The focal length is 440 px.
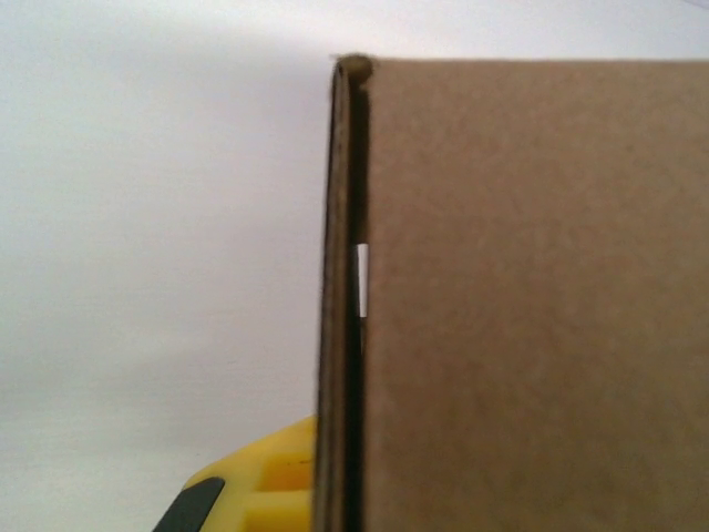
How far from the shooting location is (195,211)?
20.6 cm

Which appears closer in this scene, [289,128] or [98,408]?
[98,408]

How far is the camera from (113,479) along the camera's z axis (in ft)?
0.526

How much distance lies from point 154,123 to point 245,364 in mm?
126

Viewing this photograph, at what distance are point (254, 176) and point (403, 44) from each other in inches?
6.29

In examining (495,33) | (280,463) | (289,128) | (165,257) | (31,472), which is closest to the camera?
(280,463)

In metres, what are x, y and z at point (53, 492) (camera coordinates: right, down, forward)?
(-0.105, 0.080, 0.153)

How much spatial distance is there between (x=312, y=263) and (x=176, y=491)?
0.376 feet

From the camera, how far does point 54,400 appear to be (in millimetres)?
161

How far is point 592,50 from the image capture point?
1.306ft

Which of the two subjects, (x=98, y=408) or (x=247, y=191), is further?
(x=247, y=191)

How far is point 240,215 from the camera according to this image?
21.5 centimetres

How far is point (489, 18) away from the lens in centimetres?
35.3

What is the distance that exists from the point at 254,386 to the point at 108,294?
0.238 feet

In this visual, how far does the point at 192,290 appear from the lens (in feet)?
0.635

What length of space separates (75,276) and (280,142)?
4.72 inches

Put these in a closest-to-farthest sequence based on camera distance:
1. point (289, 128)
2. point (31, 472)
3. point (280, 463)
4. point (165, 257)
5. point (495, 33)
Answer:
point (280, 463) < point (31, 472) < point (165, 257) < point (289, 128) < point (495, 33)

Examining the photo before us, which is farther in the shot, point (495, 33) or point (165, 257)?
point (495, 33)

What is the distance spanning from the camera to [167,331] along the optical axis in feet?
0.605

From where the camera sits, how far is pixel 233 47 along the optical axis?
24.6cm

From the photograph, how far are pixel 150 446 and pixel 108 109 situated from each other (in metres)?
0.155

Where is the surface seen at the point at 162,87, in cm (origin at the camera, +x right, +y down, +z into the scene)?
(-9.7, -9.2, 22.1)

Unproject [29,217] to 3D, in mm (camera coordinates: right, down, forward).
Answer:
(-133, -20, 178)
